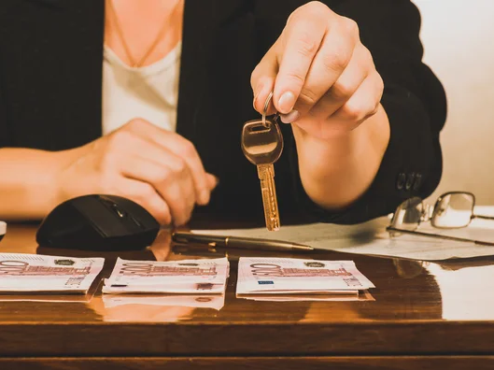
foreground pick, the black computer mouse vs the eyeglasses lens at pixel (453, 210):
black computer mouse
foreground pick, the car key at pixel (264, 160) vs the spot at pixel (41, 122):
car key at pixel (264, 160)
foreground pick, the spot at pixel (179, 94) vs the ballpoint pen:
ballpoint pen
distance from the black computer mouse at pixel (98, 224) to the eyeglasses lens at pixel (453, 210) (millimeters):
376
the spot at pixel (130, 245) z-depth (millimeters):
867
